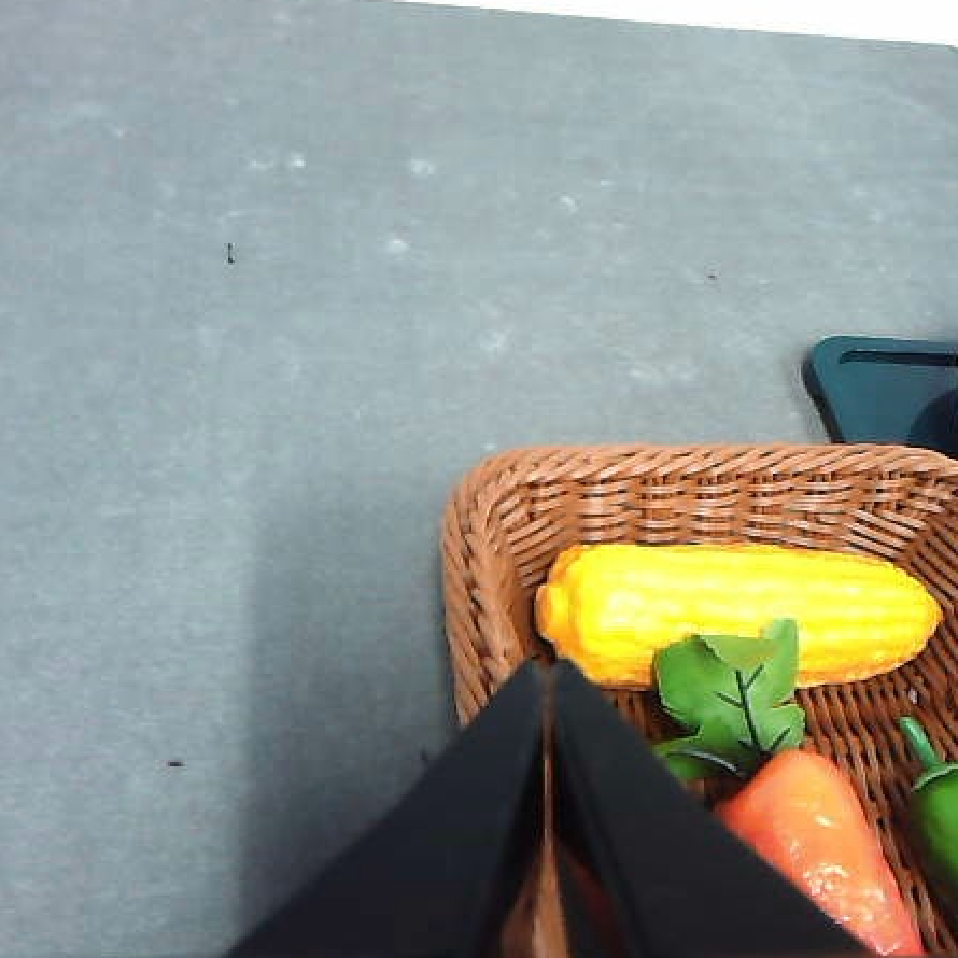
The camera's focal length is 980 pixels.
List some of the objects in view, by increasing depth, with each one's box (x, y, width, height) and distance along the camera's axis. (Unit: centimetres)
orange toy carrot: [717, 749, 207, 207]; 26.2 cm
yellow toy corn: [536, 545, 405, 144]; 28.5 cm

